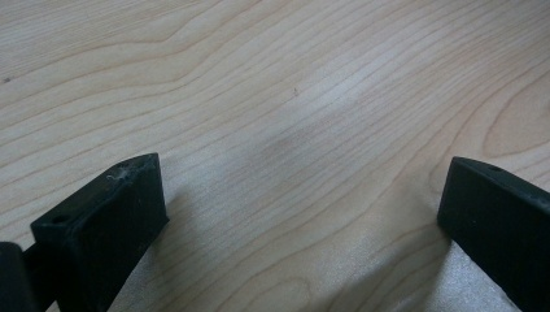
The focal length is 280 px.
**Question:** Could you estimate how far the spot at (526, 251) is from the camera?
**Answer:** 0.061 m

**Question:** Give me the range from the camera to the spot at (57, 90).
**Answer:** 0.118 m

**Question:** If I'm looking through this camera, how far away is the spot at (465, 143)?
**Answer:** 0.108 m

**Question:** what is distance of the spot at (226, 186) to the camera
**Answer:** 0.101 m

